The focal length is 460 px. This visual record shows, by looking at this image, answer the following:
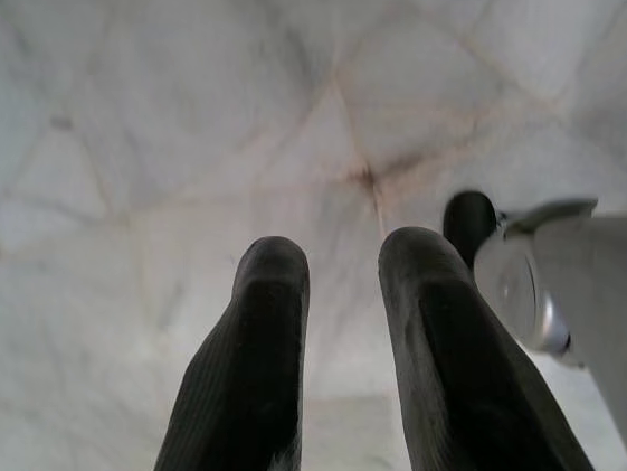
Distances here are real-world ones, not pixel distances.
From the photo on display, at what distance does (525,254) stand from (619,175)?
425mm

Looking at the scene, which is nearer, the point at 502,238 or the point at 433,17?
the point at 502,238

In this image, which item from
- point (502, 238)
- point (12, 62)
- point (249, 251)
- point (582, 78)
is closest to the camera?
point (249, 251)

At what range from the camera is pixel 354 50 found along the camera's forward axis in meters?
0.602

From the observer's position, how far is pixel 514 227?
0.310m

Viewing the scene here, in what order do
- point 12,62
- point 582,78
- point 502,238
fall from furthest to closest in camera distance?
point 12,62
point 582,78
point 502,238

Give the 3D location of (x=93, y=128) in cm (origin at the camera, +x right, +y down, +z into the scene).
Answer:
(-31.6, -15.4, 64.8)

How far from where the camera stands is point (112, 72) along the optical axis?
2.092 feet

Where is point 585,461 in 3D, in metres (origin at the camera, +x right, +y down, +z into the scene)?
(0.036, 0.030, 0.059)

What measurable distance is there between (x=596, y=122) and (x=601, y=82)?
51 mm

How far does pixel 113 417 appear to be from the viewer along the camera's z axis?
695 millimetres

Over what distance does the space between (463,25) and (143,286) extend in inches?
22.47

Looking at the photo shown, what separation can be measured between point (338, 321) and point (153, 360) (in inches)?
11.16

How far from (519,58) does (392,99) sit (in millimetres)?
169

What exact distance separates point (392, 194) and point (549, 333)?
0.382m

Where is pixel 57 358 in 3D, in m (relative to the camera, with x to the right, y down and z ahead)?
(-0.394, 0.189, 0.694)

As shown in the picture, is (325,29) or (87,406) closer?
(325,29)

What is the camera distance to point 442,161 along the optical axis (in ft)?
1.979

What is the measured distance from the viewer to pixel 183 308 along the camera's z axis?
661 millimetres

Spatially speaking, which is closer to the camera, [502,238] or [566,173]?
[502,238]

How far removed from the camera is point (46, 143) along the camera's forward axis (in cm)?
65.8

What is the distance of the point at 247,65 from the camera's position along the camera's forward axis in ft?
2.025

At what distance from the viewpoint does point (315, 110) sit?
614 millimetres
